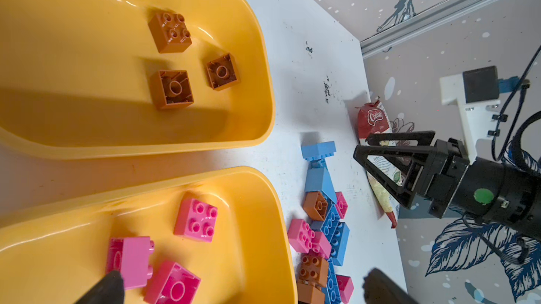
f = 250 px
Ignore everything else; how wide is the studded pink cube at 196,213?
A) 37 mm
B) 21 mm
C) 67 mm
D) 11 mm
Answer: A) 37 mm
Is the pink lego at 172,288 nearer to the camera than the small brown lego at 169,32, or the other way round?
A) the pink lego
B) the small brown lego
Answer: A) the pink lego
